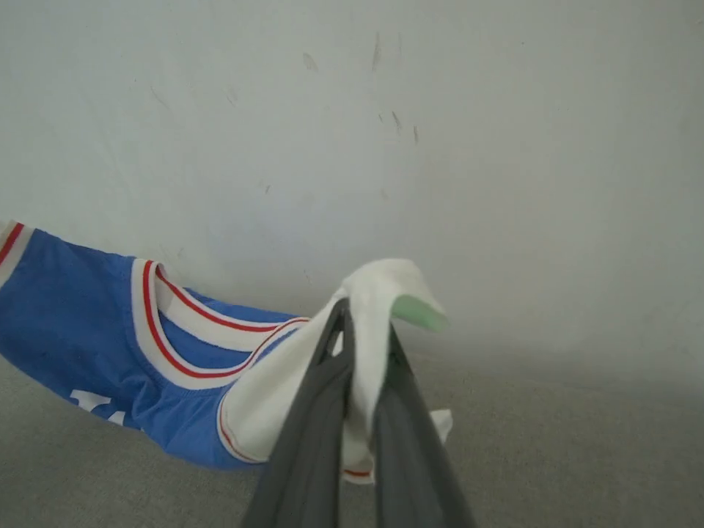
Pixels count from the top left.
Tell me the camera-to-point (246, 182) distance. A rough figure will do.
Point (246, 182) sits 44 cm from the camera.
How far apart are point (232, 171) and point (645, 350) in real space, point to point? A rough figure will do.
Measured in 3D, the distance from point (232, 171) to point (645, 350) is 49 cm.
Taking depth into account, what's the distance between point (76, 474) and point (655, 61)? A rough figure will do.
A string stretched from point (76, 474) to point (655, 61) would measure 53 cm.
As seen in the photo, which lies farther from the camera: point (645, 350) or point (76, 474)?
Of point (645, 350) and point (76, 474), the one sitting further away is point (645, 350).
